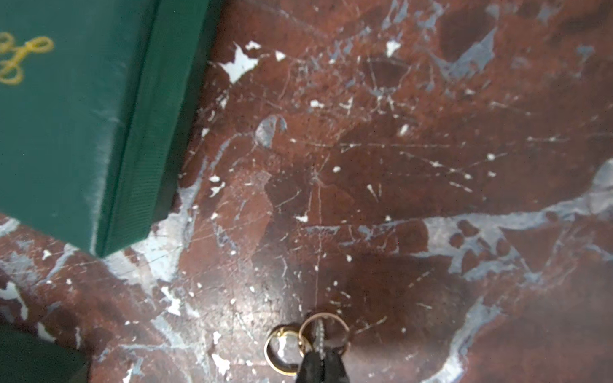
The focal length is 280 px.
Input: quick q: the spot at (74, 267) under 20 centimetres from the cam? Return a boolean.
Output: True
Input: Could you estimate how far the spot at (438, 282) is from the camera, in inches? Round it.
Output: The spot at (438, 282) sits about 4 inches away.
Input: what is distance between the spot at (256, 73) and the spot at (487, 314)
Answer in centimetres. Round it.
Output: Roughly 12 centimetres in a straight line.
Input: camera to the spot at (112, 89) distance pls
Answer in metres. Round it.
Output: Its depth is about 0.07 metres.
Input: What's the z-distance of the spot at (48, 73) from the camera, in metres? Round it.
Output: I'd estimate 0.07 metres.
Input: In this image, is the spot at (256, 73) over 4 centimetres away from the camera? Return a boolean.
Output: True
